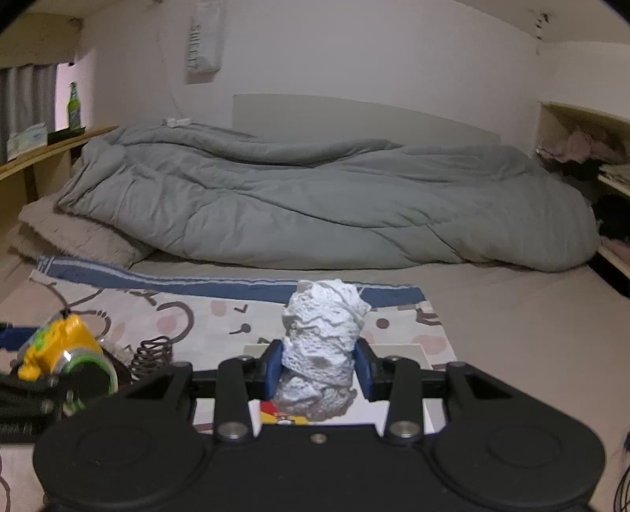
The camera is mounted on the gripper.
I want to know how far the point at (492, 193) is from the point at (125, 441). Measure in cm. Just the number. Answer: 102.1
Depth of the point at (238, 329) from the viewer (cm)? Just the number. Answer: 47.7
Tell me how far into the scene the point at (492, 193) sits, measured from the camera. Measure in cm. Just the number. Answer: 81.6
